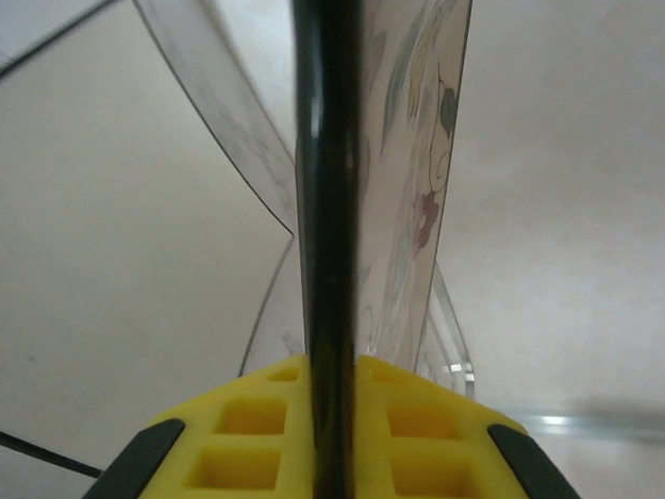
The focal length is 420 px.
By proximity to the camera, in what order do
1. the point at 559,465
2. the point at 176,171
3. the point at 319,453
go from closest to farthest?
the point at 319,453 < the point at 176,171 < the point at 559,465

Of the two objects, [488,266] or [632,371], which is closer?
[488,266]

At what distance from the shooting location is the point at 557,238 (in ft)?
1.492

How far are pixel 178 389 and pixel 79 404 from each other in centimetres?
6.9

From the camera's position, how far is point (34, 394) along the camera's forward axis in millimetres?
200

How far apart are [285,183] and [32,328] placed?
27.9cm

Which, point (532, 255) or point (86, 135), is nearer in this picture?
point (86, 135)

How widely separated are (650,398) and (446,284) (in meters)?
0.424

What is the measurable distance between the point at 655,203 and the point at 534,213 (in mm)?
106

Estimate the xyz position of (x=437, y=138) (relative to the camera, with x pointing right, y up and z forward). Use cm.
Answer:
(5.1, 5.4, 20.2)

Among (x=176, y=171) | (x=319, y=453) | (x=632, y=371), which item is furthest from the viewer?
(x=632, y=371)

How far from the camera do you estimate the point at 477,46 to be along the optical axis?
0.323 meters

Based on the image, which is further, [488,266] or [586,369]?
[586,369]

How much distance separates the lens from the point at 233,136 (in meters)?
0.367

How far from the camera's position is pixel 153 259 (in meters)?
0.274

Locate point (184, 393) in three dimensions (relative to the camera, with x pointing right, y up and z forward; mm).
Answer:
(-101, -99, 285)

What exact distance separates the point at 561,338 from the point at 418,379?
0.616 m

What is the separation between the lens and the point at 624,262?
1.502ft

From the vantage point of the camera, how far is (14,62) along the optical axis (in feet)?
0.681

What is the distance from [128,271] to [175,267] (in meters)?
0.038

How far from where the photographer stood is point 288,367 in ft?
0.274

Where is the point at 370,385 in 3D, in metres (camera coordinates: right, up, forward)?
(0.007, -0.025, 0.076)

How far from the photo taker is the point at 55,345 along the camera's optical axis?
212 mm
